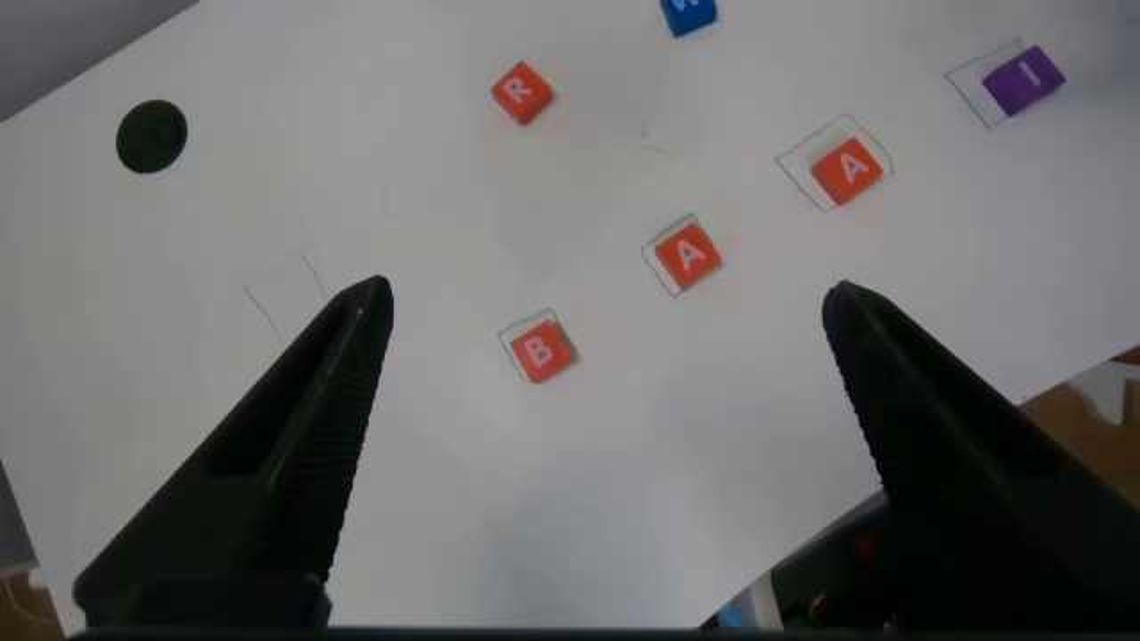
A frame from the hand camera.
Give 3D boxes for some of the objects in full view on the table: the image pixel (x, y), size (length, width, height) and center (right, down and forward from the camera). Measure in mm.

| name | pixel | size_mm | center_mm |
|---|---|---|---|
| red letter block | [522, 93] | [32, 32, 17] | [-32, -153, 396] |

